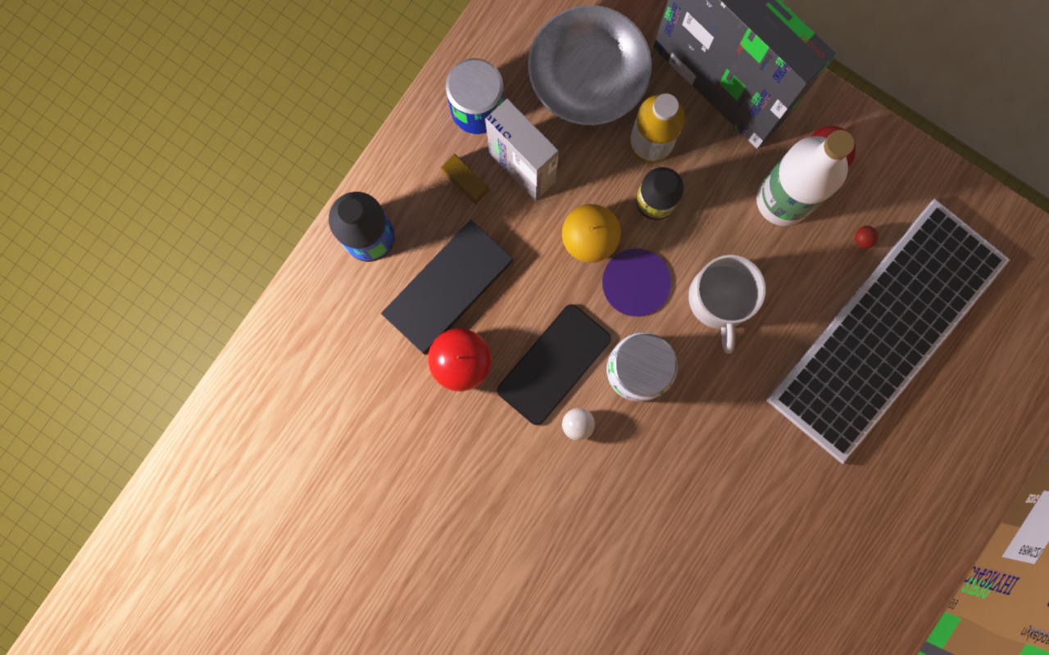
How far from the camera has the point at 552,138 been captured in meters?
1.677

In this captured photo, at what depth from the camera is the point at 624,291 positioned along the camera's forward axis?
1.651 metres

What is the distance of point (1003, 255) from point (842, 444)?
340 mm

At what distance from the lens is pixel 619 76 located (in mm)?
1681

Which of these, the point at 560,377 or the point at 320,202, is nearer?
the point at 560,377

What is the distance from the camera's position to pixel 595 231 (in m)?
1.591

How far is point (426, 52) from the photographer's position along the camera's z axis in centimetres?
232.8

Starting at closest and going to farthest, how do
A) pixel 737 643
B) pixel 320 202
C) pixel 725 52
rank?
pixel 725 52
pixel 737 643
pixel 320 202

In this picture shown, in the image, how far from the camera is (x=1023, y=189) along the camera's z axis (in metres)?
2.300

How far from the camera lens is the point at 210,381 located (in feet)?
5.393

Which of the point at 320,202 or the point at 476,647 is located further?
the point at 320,202

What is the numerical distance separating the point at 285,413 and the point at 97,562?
0.313m

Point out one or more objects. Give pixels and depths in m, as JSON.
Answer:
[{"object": "keyboard", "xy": [887, 331], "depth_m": 1.635}, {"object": "bottle", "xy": [659, 193], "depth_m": 1.562}]

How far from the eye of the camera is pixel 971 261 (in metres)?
1.642

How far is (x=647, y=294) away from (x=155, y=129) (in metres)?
1.137

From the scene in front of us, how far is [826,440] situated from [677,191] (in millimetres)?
385

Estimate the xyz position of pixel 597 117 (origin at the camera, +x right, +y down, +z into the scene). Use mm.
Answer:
(98, -284, 1656)

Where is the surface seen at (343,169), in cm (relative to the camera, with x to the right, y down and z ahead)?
(-34.0, -29.9, 230.5)
